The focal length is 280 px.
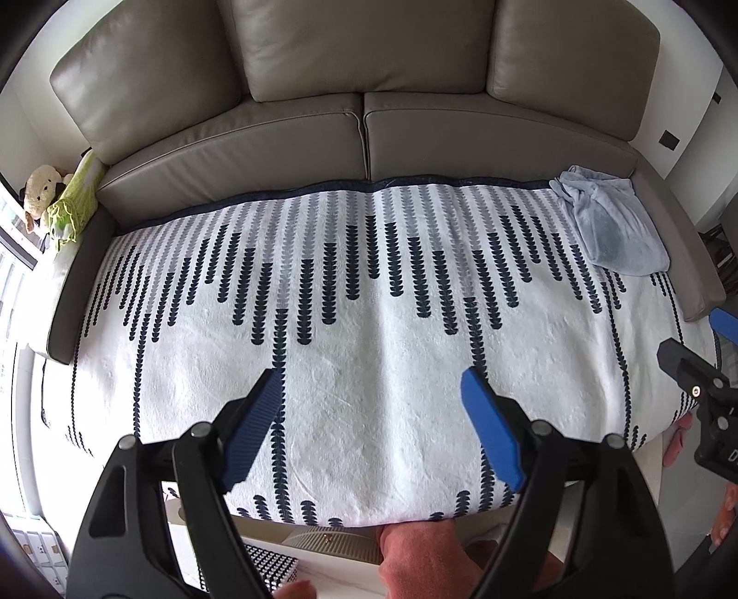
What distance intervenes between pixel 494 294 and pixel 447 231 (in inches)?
6.96

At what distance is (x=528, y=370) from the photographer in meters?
0.470

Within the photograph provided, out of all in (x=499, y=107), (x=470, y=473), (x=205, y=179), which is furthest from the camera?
(x=205, y=179)

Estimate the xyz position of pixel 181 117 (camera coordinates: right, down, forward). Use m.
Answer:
(-0.516, -0.496, 0.522)

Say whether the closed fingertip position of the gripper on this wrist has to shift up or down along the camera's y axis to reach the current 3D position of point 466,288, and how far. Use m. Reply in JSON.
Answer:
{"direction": "up", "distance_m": 0.056}

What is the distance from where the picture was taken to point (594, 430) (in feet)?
1.316

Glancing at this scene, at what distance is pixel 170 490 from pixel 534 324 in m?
0.856

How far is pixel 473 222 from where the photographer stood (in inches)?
24.13

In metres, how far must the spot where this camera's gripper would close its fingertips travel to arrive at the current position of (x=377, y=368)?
0.386

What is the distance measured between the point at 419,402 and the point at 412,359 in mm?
82

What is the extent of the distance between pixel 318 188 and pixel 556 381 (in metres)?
0.714

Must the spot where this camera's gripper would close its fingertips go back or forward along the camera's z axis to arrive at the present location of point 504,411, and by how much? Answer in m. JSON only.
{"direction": "back", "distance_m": 0.040}

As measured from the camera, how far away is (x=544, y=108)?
51.4 cm

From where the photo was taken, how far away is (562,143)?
547mm

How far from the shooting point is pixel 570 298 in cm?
51.8

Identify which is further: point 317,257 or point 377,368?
point 317,257

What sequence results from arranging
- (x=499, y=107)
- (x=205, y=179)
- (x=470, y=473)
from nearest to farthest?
(x=470, y=473) → (x=499, y=107) → (x=205, y=179)

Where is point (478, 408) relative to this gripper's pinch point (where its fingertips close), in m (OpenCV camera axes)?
(0.044, 0.010, -0.027)

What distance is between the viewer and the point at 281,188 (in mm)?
702

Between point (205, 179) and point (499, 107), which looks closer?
point (499, 107)

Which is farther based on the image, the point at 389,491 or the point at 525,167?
the point at 525,167

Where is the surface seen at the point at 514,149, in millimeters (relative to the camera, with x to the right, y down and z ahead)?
(379, -392, 595)

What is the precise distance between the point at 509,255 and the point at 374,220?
32.3cm

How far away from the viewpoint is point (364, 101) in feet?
1.786

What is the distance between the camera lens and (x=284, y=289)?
1.843 feet

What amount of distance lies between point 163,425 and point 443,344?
0.613 metres

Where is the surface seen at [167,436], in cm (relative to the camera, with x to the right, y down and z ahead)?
(-43.0, 29.0, 43.3)
